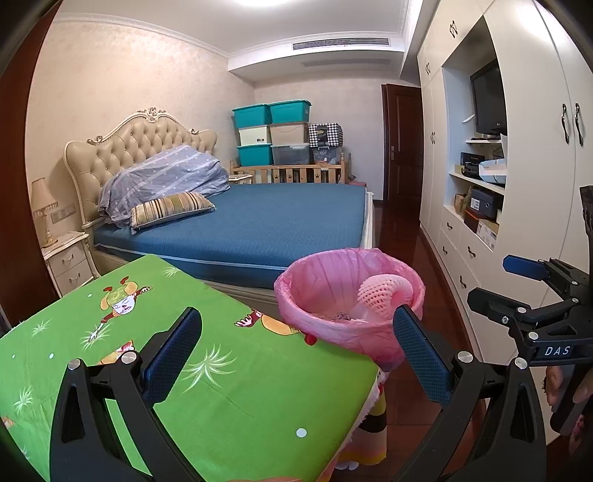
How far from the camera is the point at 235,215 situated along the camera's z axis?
1278mm

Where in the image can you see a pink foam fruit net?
(385, 293)

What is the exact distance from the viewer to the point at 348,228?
101.0 centimetres

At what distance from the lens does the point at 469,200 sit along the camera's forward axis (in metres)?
1.166

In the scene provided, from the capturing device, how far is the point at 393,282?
345 mm

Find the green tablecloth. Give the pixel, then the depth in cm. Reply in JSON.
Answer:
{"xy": [222, 389], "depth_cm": 20.4}

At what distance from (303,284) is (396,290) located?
0.574 feet

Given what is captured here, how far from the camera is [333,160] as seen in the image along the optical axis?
2990 millimetres

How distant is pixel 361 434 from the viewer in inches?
9.84

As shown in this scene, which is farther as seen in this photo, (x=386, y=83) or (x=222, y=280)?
(x=386, y=83)

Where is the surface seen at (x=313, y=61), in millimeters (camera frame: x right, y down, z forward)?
(234, -2906, 2766)

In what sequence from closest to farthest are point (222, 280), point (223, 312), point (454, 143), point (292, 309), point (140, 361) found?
point (140, 361) < point (292, 309) < point (223, 312) < point (222, 280) < point (454, 143)

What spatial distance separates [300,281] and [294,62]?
3812mm

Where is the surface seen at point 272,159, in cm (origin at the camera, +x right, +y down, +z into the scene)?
(-39.5, -127.6, 325.7)

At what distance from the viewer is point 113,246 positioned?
3.966ft

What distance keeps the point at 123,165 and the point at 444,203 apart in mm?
2864

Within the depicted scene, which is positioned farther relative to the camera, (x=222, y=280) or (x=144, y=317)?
(x=222, y=280)

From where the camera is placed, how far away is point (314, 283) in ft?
1.519

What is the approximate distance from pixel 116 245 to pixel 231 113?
2911 mm

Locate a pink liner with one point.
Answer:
(352, 296)
